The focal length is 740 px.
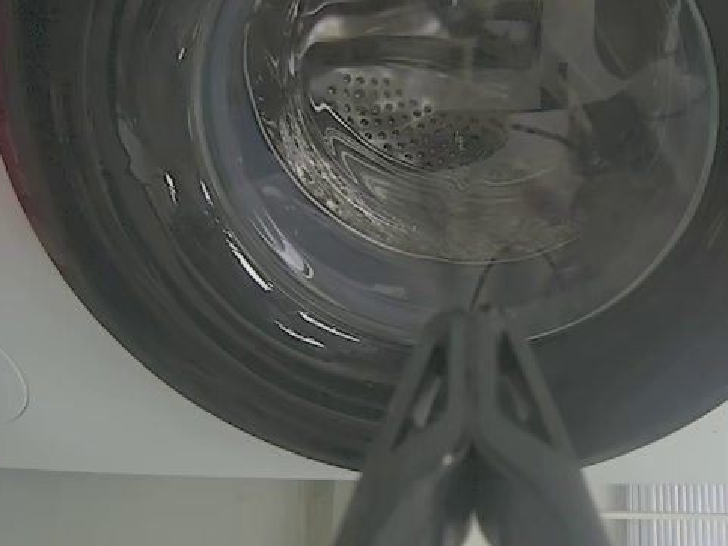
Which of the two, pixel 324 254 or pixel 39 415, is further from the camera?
pixel 39 415

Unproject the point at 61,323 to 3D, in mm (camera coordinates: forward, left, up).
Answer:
(579, 215, -37)

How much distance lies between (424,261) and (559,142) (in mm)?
135

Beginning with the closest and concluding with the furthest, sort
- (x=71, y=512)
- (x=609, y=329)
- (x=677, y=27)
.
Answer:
1. (x=677, y=27)
2. (x=609, y=329)
3. (x=71, y=512)

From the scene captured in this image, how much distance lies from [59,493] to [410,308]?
574mm

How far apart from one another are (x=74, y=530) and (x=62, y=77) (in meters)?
0.674

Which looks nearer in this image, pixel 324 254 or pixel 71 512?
pixel 324 254

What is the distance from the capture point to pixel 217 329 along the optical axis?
50.4 centimetres

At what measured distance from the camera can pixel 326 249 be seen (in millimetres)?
537

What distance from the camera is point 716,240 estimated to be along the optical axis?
420mm

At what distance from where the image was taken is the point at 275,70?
482mm

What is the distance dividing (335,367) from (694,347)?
0.240m

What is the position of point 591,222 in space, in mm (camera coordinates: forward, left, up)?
(468, -147, 33)

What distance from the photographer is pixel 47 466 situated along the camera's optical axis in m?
0.686

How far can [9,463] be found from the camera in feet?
2.271

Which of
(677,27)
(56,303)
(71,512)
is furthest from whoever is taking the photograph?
(71,512)

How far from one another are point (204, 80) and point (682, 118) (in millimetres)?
286

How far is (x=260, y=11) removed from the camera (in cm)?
45.2

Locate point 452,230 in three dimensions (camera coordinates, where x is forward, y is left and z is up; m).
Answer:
(0.516, -0.061, 0.030)

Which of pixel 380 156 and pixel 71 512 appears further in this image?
pixel 71 512

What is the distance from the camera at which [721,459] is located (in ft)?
1.781

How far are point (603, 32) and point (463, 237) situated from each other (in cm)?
17.0

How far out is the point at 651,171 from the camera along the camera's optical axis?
1.425 feet
